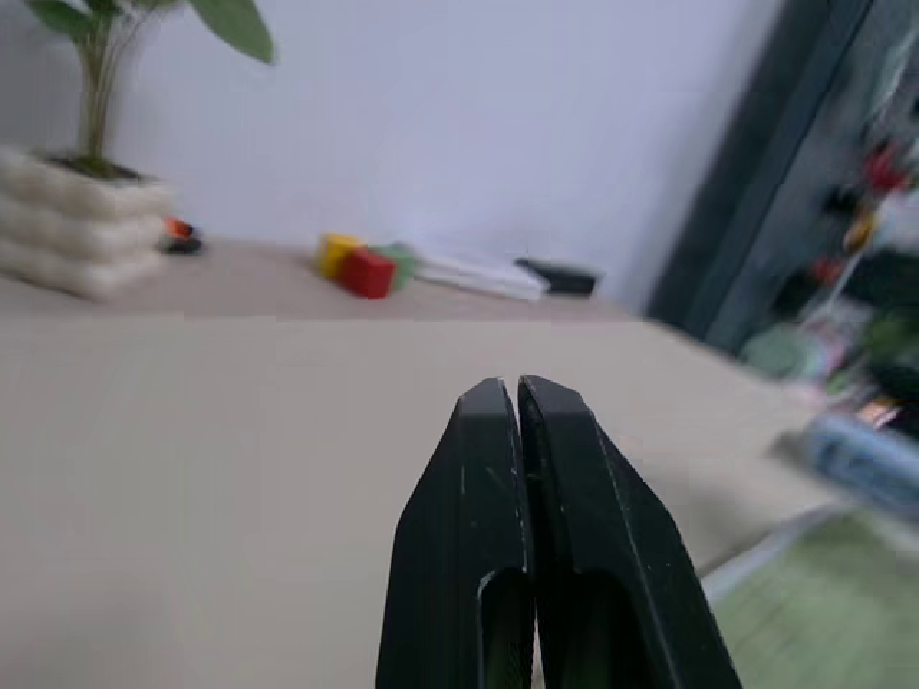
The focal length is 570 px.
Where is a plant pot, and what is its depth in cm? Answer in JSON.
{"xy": [81, 236], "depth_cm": 36.8}
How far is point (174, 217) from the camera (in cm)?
55.0
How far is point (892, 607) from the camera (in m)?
0.335
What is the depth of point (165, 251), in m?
0.506
